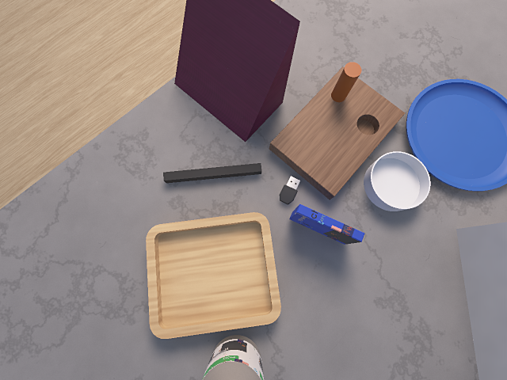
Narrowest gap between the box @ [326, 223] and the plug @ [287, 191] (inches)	0.4
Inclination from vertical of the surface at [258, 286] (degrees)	90
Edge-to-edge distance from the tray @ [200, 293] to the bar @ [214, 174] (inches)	1.8
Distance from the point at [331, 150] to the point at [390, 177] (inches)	2.9
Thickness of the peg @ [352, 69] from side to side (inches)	0.7
